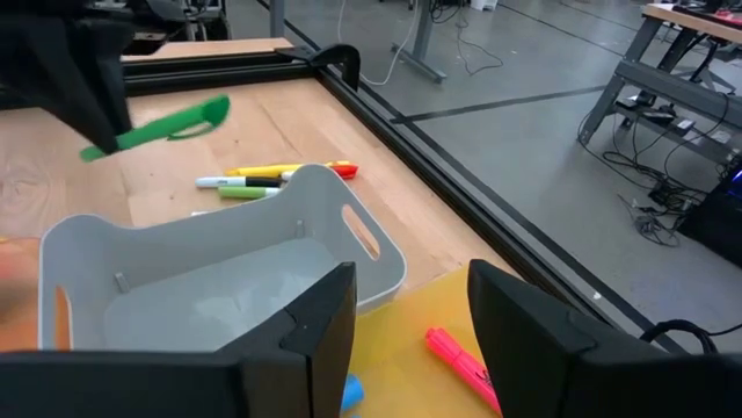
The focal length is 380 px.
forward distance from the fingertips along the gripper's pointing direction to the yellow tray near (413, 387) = 4 in
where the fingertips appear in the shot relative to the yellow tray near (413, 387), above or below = above
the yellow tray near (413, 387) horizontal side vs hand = right
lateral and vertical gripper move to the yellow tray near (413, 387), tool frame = 1 in right and 6 in down
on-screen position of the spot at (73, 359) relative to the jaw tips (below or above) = below
